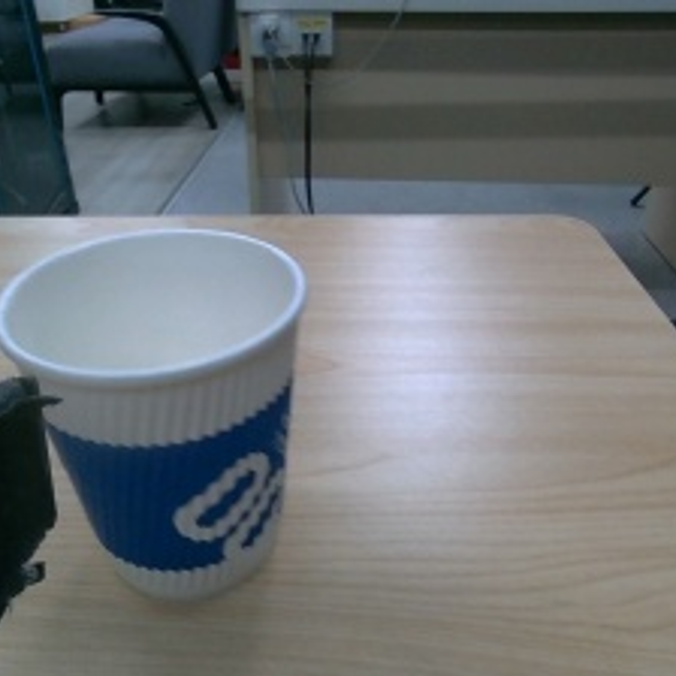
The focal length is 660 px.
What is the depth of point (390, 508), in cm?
23.0
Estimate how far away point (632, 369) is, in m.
0.299
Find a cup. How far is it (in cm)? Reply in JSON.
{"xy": [149, 321], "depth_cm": 20.7}
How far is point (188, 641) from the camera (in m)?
0.188
